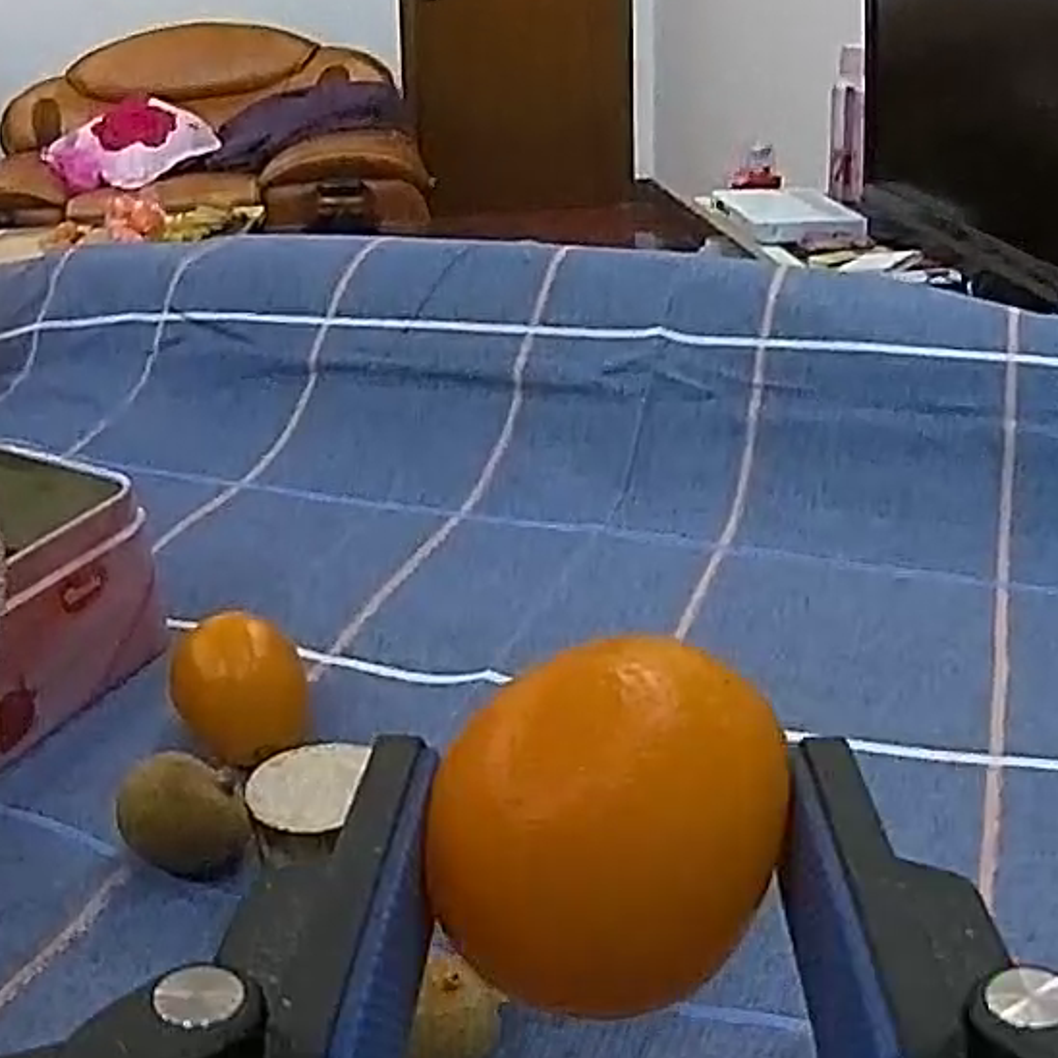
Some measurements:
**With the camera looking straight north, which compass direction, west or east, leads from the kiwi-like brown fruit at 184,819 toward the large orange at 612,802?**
east

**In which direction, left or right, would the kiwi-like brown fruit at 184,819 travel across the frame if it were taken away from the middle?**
left

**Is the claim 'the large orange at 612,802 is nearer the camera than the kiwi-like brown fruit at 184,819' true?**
yes

